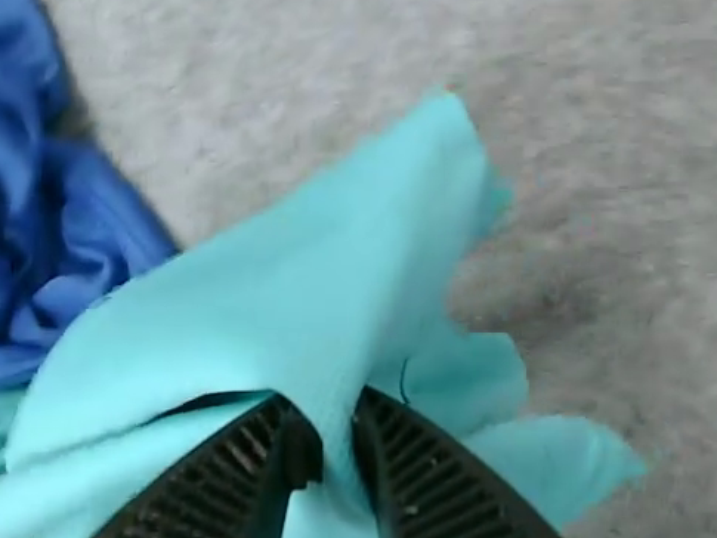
* **the spot at (643, 117) range from camera:** 29.4 cm
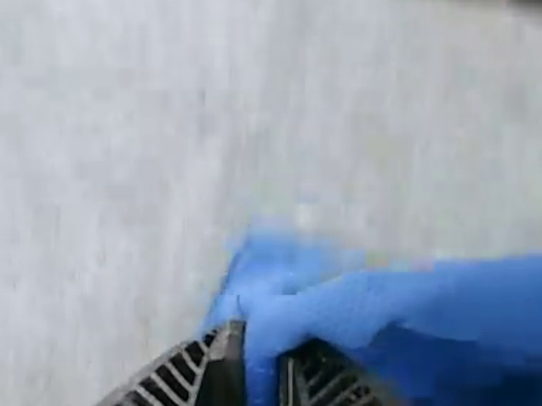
* **the spot at (14, 264) range from camera:** 24.6 cm
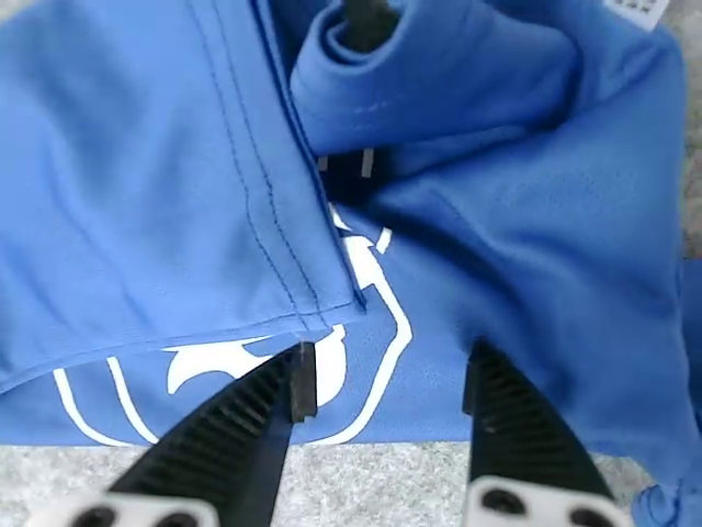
* **the spot at (159, 326) range from camera:** 16.6 cm
